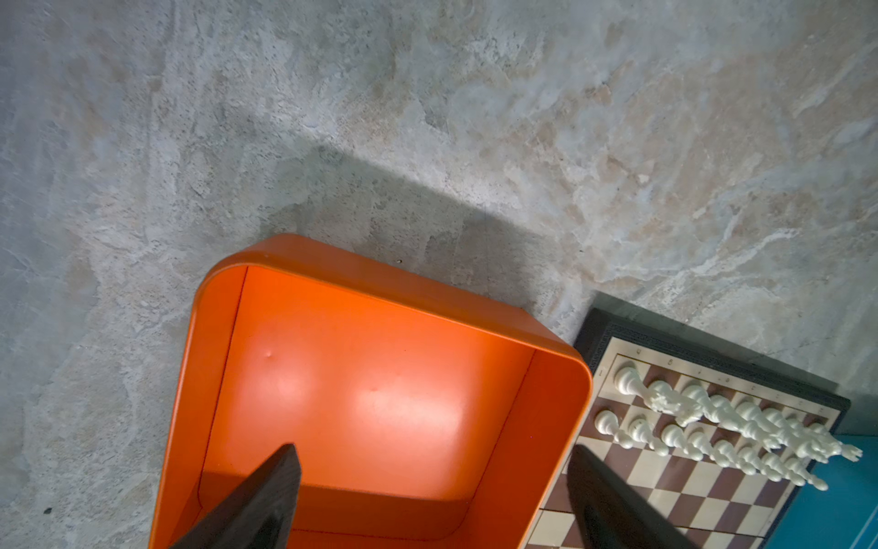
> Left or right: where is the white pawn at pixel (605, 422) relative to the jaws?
That's right.
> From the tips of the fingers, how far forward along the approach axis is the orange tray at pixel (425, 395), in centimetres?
Estimated 9.0 cm.
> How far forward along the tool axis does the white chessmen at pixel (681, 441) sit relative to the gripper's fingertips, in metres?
0.092 m in the pointing direction.
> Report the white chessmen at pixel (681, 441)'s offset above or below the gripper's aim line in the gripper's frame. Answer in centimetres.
It's 11.3 cm down in the gripper's frame.
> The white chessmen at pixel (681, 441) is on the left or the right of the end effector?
right
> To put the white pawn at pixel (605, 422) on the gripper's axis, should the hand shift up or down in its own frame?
Go down.
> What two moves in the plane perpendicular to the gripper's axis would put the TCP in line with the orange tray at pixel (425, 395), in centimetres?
Shift 0.3 cm left and 6.6 cm down.
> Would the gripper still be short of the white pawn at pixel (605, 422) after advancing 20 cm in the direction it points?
no
